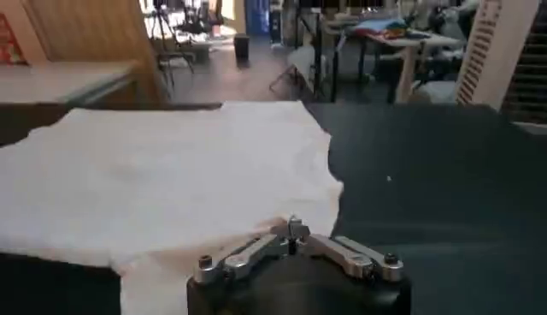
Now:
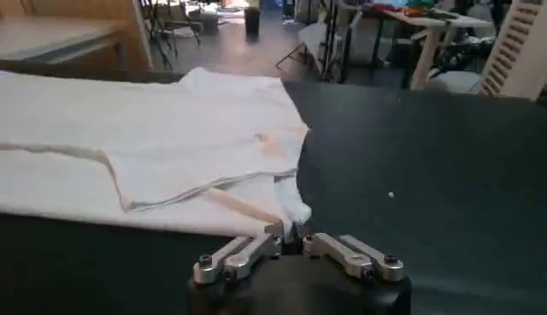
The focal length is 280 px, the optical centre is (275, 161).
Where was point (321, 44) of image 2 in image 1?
[311, 66]
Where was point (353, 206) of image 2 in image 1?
[361, 190]
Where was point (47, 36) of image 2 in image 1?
[79, 80]
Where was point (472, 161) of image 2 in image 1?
[443, 155]
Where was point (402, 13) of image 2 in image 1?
[382, 36]
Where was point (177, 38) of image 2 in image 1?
[173, 69]
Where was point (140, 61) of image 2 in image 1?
[155, 95]
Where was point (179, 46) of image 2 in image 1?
[175, 76]
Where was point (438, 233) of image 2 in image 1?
[421, 202]
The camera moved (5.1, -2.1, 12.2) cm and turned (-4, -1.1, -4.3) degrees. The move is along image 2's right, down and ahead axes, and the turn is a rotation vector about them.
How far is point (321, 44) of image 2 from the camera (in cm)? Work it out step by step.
In image 1: (311, 66)
Lens distortion: small
With the camera's turn undone = (311, 66) rotated by (4, 1.1, 4.3) degrees = (325, 47)
Parallax in x = 325 - 321 = 4 px, too small to triangulate
Estimated depth ≈ 331.5 cm
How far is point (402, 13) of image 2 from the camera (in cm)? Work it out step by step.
In image 1: (382, 36)
Lens distortion: small
With the camera's turn undone = (382, 36) rotated by (4, 1.1, 4.3) degrees = (402, 20)
Parallax in y = 20 - 13 = 7 px, too small to triangulate
Estimated depth ≈ 155.8 cm
